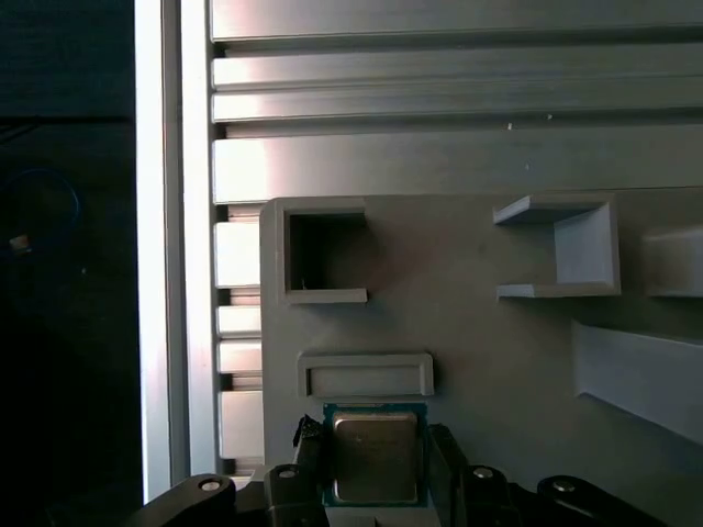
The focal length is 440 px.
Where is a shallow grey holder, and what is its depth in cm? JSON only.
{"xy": [582, 220], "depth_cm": 17.5}
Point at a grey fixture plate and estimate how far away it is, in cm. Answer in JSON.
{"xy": [433, 260], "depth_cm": 19.9}
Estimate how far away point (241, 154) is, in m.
0.208
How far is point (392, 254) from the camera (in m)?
0.199
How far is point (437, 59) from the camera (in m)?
0.209
